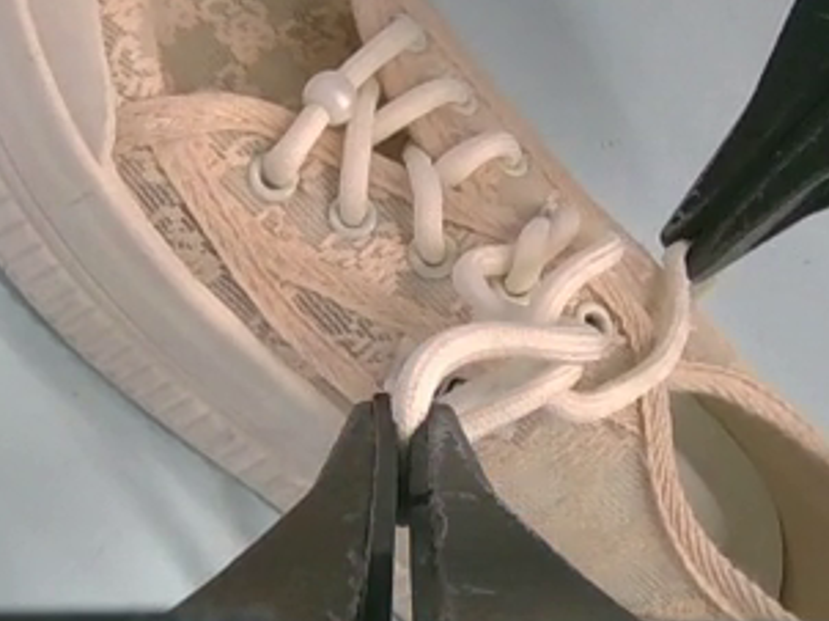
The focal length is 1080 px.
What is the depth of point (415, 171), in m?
0.19
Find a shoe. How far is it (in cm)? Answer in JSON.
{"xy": [207, 127], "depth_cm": 18.3}
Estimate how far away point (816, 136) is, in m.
0.19
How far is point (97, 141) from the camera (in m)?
0.18
